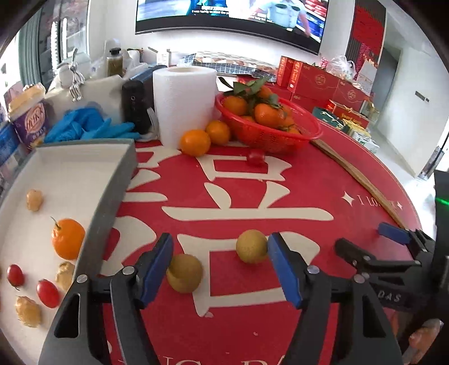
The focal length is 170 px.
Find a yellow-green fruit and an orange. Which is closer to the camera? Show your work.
Yellow-green fruit: at (251, 247), depth ≈ 11.6 cm
Orange: at (195, 142), depth ≈ 19.0 cm
Depths: 11.6 < 19.0
Closer: yellow-green fruit
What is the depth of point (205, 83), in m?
0.170
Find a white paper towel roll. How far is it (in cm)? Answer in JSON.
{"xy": [184, 91], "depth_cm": 16.5}
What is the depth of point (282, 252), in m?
0.090
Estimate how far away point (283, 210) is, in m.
0.169
